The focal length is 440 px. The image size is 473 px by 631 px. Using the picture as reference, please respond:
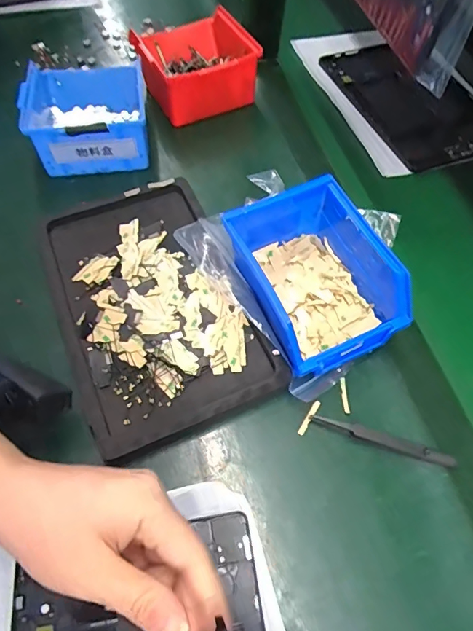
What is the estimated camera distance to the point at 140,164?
0.534 meters

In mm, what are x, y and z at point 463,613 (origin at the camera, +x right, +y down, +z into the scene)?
(150, 196, 288)

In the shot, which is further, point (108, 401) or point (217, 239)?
point (217, 239)

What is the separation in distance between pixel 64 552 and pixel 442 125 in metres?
0.672

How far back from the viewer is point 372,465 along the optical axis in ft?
1.096

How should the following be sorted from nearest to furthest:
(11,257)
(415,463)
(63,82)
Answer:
(415,463) < (11,257) < (63,82)

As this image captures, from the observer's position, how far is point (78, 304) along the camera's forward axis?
0.401 metres

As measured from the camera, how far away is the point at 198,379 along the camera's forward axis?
35.6 centimetres

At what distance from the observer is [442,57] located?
0.307 meters

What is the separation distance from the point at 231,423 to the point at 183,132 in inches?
16.39

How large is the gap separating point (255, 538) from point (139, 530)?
0.130m

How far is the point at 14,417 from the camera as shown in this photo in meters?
0.304

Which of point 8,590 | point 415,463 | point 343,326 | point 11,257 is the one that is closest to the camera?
point 8,590

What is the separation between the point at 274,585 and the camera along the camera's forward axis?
0.964ft

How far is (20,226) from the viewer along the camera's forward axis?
1.533 feet

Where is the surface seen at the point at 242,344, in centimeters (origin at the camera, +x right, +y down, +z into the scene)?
(0.5, 2.5, 37.3)

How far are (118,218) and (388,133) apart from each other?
1.292 feet

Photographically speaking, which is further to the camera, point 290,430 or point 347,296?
point 347,296

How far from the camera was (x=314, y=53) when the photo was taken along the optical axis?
2.257 ft

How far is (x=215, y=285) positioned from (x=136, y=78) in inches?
12.90

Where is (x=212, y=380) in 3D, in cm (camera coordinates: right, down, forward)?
(-2.0, 5.3, 35.5)

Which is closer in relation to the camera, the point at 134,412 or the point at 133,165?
the point at 134,412

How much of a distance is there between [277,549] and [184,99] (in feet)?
1.617
